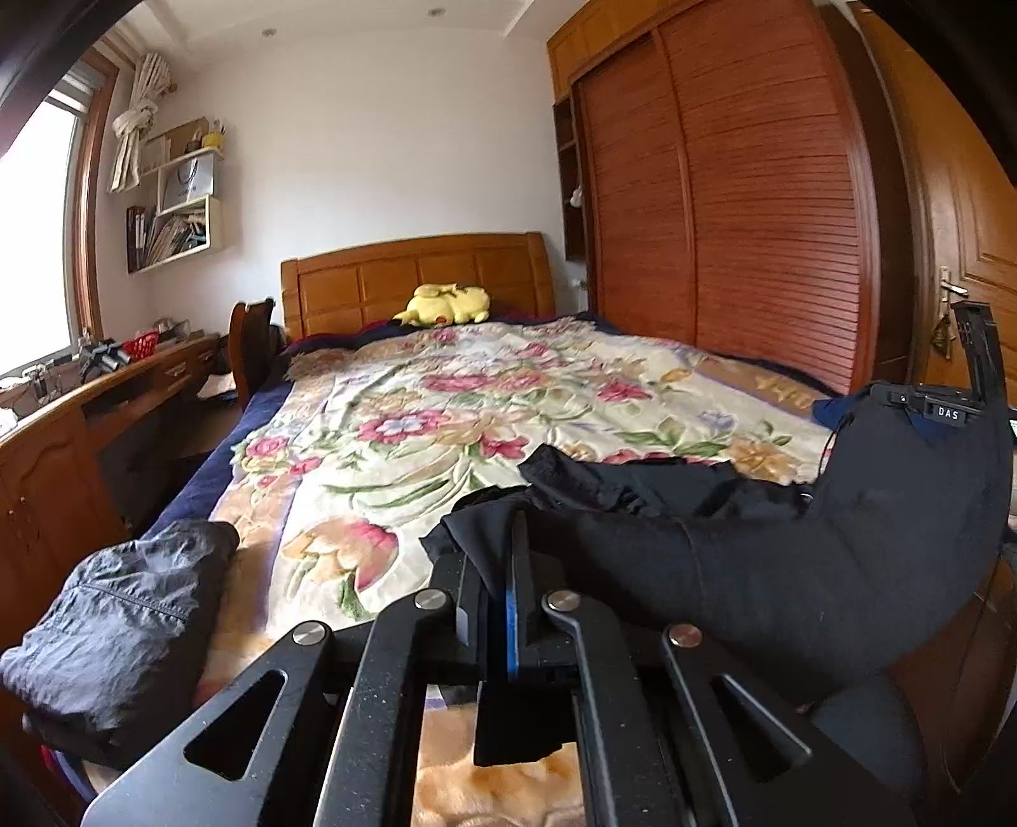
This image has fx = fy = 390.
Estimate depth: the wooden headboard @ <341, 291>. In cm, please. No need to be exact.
About 175 centimeters from the camera.
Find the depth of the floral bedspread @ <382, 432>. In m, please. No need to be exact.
That's 0.80 meters.
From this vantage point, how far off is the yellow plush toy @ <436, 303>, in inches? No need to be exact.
Depth: 68 inches.
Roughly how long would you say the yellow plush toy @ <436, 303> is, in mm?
I'd say 381 millimeters.
